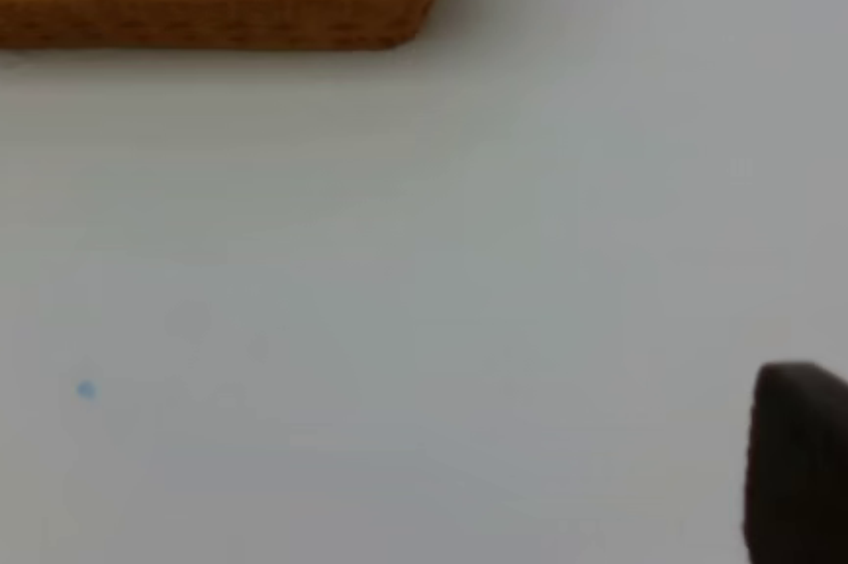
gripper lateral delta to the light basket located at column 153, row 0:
Left 6 cm
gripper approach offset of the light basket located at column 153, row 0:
38 cm
